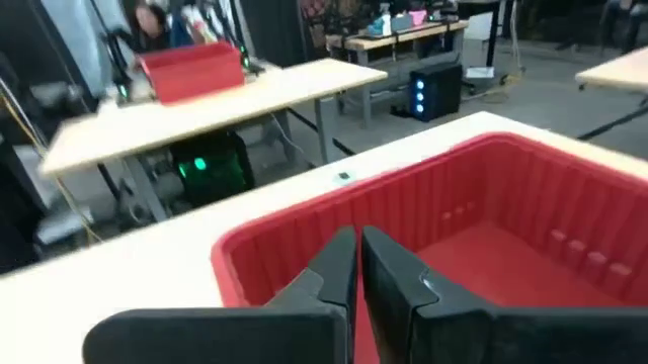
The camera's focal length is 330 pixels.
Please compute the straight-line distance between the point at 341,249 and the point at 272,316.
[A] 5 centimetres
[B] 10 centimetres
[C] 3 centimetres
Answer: A
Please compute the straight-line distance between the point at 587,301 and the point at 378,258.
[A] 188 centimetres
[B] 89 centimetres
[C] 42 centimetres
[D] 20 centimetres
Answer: C
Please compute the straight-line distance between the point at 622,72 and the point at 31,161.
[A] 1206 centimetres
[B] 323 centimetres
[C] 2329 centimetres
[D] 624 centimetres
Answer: B
